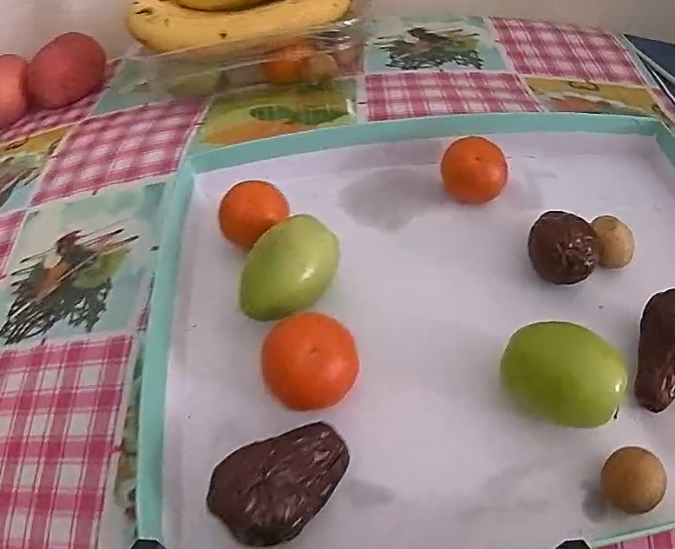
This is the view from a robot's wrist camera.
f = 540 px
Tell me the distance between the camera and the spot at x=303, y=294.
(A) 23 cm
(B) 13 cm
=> A
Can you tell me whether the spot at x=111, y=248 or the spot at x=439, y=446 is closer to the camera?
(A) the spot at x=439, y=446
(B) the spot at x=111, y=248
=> A
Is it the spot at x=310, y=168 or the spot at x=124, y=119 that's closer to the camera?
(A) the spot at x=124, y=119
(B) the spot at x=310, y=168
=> B
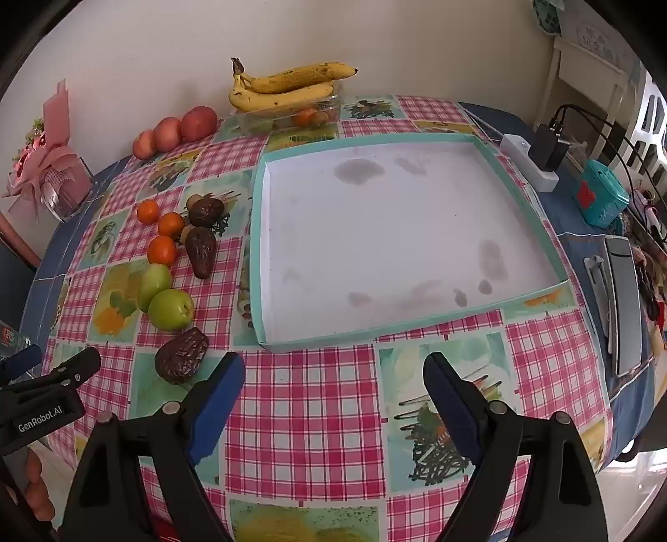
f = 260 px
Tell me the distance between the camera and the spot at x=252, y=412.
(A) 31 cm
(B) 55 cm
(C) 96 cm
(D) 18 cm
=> D
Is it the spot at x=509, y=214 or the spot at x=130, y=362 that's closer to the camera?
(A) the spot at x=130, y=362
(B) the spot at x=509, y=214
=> A
